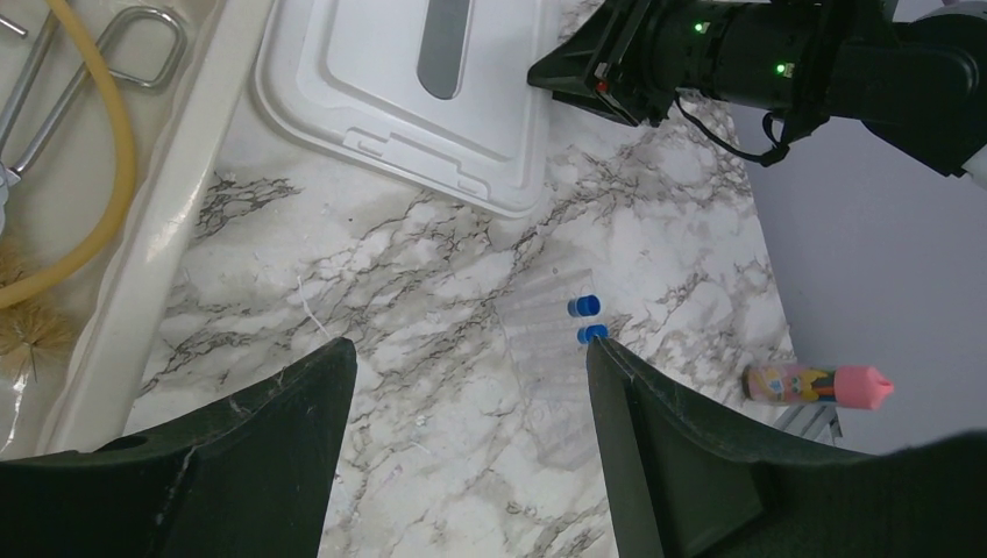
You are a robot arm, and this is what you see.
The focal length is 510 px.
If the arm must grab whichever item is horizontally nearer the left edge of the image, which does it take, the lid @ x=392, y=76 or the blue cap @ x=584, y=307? the lid
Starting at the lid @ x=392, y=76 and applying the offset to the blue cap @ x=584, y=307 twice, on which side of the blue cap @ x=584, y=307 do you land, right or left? right
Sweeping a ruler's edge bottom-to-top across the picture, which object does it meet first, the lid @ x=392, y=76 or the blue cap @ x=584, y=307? the blue cap
